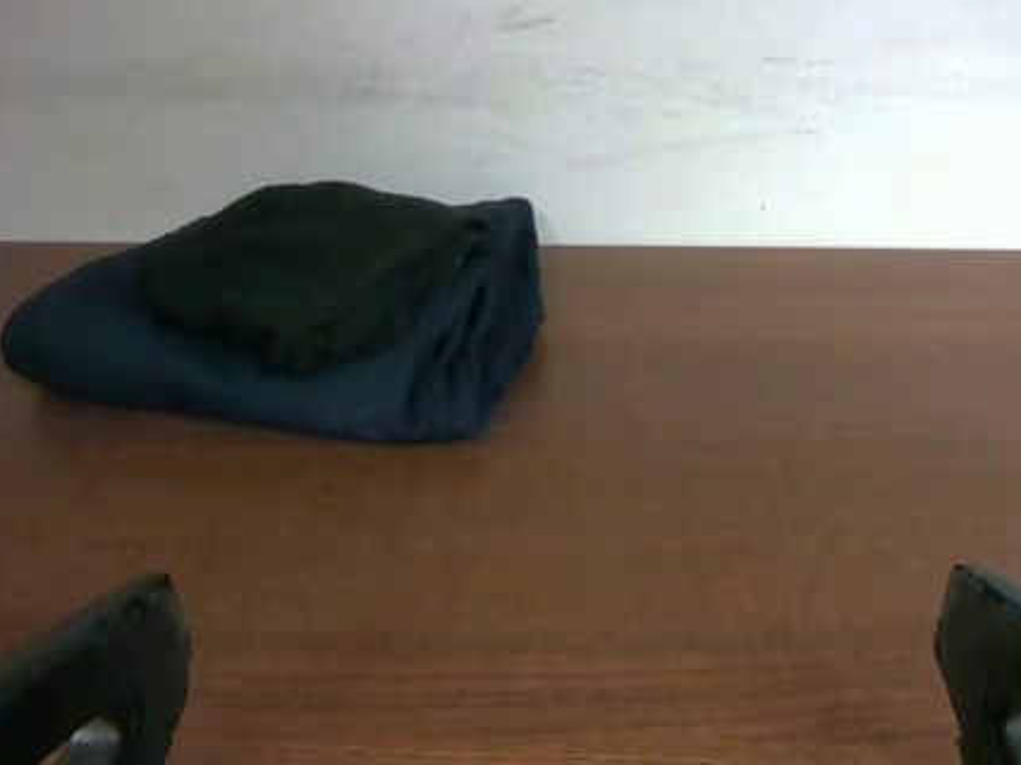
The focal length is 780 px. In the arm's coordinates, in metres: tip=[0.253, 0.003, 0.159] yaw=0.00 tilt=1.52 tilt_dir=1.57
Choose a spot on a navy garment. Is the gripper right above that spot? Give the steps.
Navy garment: at (419, 393)
Going straight down, the gripper lands: below the picture
Offset right in the picture ≈ -0.074 m
Offset up in the picture ≈ 0.264 m
Picture right, in the arm's axes = (cos(yaw), sin(yaw)) = (cos(0.00), sin(0.00)) = (1.000, 0.000)
Picture up, in the arm's axes = (-sin(yaw), cos(yaw)) = (0.000, 1.000)
Move = offset right · picture right + offset up · picture up = -0.074 · (1.000, 0.000) + 0.264 · (0.000, 1.000) = (-0.074, 0.264) m
Target = tip + move = (0.253, 0.003) + (-0.074, 0.264) = (0.179, 0.267) m
Length of the move = √((-0.074)² + 0.264²) = 0.274 m
Lined up (within 0.02 m)? 0.274 ≥ 0.02, so no
